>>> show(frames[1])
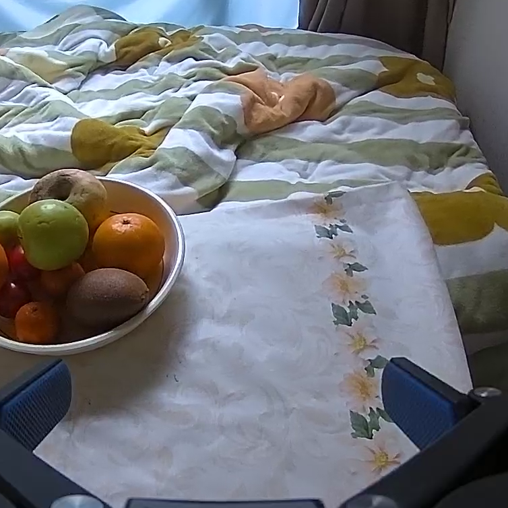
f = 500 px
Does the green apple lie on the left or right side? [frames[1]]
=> Left.
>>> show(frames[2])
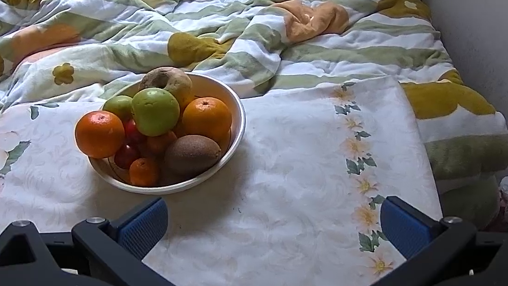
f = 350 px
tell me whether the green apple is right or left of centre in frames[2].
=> Left.
